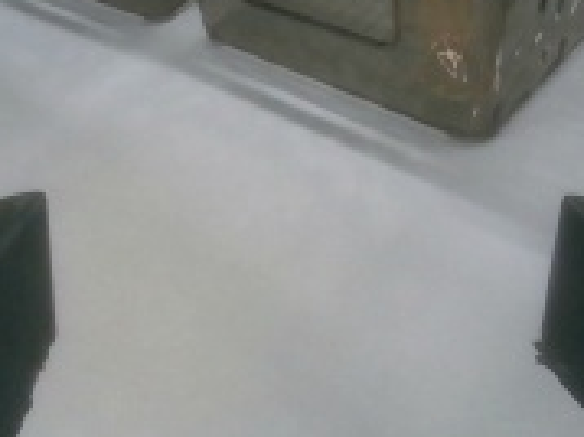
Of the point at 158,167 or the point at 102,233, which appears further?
the point at 158,167

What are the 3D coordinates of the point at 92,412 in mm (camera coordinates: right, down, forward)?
(-59, 57, 206)

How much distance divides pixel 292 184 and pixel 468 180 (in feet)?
0.20

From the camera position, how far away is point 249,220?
0.824ft

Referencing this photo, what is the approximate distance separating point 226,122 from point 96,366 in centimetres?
11.7

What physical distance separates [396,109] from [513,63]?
0.153 ft

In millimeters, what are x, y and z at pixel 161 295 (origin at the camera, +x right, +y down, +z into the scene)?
(-43, 25, 233)

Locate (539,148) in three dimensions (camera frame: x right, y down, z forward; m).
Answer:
(0.087, -0.025, 0.256)

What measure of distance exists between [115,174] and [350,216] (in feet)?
0.32

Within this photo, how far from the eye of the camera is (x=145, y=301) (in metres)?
0.23

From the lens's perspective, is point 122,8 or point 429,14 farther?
point 122,8

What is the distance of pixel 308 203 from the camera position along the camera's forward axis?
253mm

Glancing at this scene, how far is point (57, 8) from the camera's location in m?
0.38

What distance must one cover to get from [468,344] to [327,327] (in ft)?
0.13

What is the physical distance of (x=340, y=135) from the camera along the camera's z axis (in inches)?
10.85

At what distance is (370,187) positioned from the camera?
0.835 feet

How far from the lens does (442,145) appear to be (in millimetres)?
264

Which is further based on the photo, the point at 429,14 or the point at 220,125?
the point at 220,125

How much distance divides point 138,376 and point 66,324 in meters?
0.04

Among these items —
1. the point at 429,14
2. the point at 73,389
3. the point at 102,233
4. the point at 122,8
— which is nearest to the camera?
the point at 73,389

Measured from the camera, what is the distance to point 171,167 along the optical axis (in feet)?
0.91

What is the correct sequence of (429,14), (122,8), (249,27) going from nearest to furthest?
1. (429,14)
2. (249,27)
3. (122,8)

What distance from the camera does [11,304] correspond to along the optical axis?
0.255ft
